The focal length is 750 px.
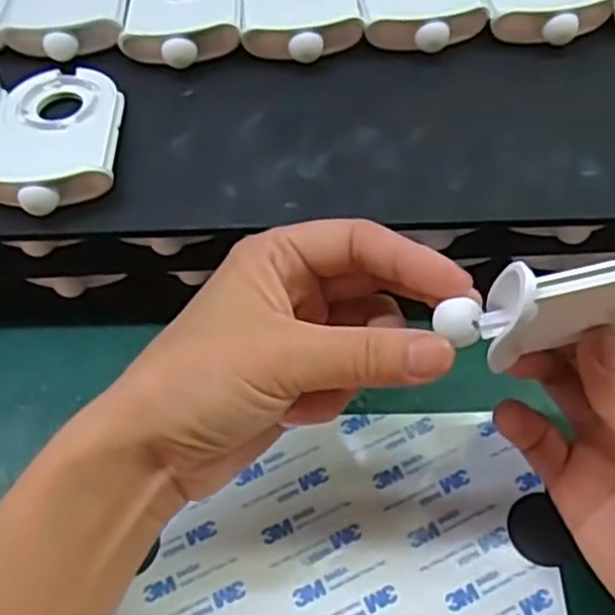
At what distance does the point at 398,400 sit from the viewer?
0.336m

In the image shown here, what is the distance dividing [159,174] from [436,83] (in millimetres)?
138

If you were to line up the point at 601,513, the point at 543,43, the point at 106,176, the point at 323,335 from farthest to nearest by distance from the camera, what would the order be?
1. the point at 543,43
2. the point at 106,176
3. the point at 601,513
4. the point at 323,335

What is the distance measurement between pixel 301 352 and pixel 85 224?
0.143m

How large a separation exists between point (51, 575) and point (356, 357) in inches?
4.73

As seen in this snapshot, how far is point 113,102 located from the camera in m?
0.355

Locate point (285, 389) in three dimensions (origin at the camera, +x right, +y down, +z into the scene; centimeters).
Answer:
(-0.7, 2.6, 23.4)

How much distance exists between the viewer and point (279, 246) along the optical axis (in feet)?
0.858

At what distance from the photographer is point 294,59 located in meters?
0.360

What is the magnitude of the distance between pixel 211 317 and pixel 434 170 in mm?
134

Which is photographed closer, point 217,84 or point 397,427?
point 397,427

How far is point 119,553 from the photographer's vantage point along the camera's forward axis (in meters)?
0.248

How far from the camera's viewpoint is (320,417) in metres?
0.267

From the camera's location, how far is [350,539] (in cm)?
30.2

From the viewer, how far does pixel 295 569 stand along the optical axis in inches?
11.72

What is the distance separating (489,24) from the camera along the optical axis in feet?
1.192

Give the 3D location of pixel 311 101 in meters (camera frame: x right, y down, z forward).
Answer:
(0.002, -0.098, 0.355)

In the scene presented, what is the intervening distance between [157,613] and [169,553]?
0.023m

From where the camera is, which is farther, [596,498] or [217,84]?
[217,84]

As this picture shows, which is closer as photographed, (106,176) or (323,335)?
(323,335)

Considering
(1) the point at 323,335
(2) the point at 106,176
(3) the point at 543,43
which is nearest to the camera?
(1) the point at 323,335

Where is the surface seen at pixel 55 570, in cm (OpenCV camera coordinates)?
(-8.1, 8.4, 24.0)

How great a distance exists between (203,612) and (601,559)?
0.150m
